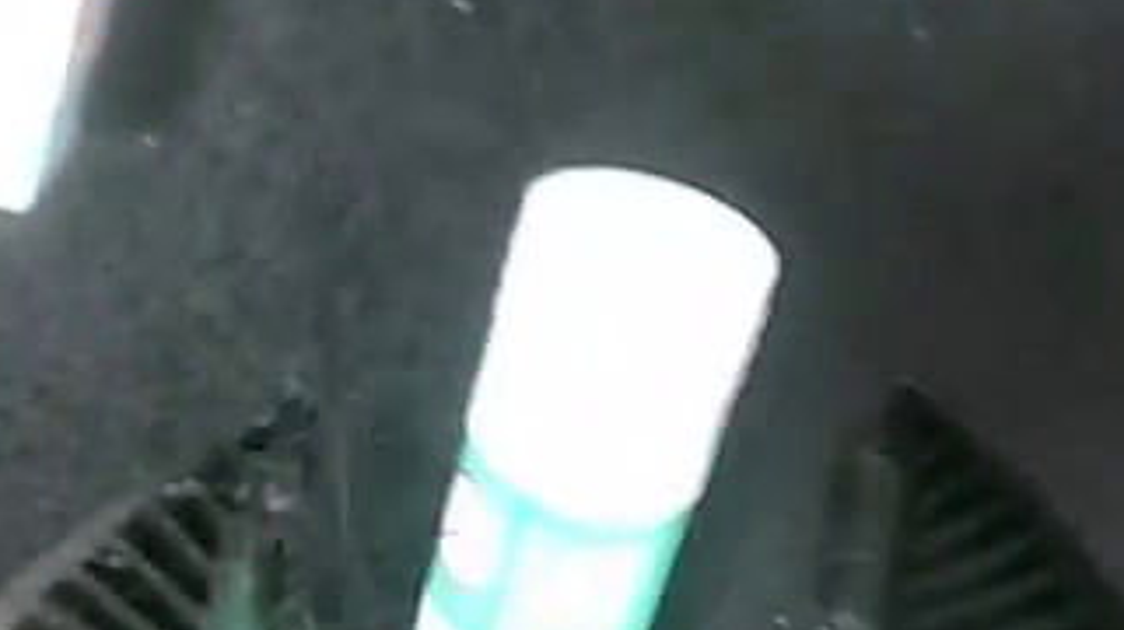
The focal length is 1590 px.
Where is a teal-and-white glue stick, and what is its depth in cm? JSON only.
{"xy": [639, 285], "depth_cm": 12.1}
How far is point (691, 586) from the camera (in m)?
0.148
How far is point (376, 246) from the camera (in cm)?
13.3
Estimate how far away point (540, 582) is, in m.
0.131
